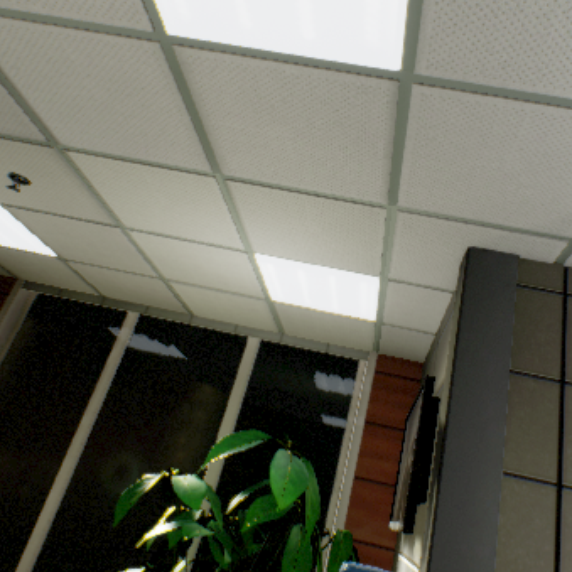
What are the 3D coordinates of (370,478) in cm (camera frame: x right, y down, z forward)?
(83, 177, 524)

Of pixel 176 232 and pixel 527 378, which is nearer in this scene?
pixel 527 378

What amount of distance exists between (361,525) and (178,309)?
2.79 m

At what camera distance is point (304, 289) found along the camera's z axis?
4444 mm

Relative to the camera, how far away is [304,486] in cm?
415

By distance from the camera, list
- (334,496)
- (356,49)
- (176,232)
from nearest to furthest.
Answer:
(356,49)
(176,232)
(334,496)

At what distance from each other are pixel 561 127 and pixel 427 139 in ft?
1.84

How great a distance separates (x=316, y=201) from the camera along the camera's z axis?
10.1ft

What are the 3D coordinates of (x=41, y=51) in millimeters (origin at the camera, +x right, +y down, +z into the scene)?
(-1084, -1068, 2504)

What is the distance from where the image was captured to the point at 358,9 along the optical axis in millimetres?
1753

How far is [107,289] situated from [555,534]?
4.76 m

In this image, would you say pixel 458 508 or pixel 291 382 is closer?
pixel 458 508

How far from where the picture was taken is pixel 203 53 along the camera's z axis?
7.20ft

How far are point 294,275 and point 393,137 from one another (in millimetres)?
2014

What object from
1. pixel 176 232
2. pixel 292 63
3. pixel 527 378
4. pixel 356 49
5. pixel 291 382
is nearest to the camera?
pixel 356 49

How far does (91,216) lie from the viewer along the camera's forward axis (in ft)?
13.8

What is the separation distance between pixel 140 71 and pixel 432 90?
1304 mm

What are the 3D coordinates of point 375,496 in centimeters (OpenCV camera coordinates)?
(86, 192, 517)

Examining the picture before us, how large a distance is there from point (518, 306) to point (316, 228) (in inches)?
51.1

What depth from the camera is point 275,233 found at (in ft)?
11.9

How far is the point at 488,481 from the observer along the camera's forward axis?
2.59 m

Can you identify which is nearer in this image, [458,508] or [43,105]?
[458,508]

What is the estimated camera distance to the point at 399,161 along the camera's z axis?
2510 millimetres
